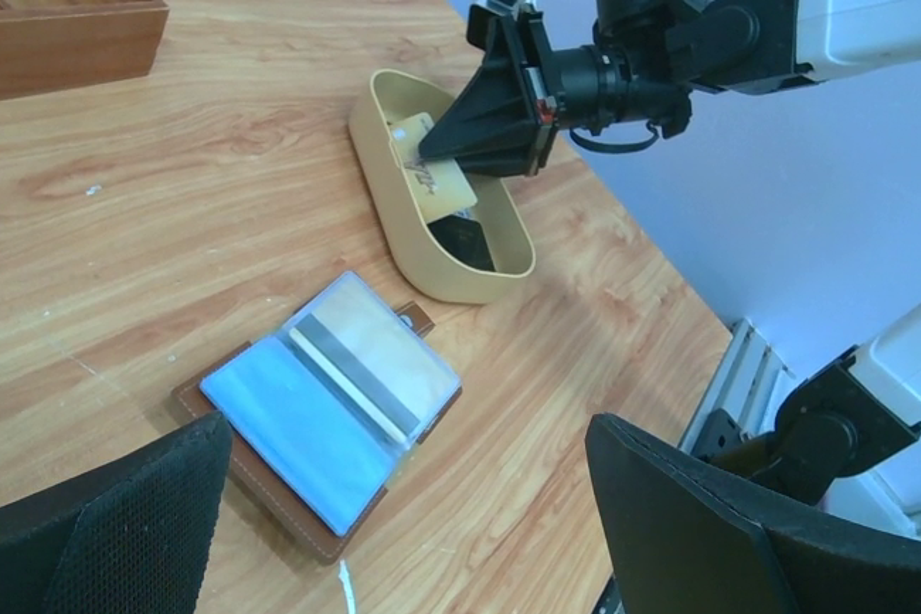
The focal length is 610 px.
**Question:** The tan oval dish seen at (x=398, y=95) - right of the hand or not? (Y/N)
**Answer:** N

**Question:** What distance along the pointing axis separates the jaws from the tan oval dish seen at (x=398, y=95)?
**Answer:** 15.0 in

